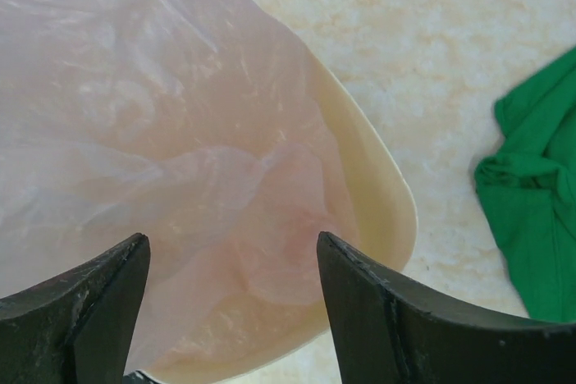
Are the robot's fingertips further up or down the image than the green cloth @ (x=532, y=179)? Down
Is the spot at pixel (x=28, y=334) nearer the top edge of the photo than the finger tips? No
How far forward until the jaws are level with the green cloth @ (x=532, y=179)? Approx. 18.3 centimetres
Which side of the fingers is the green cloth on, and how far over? 33.2 centimetres right
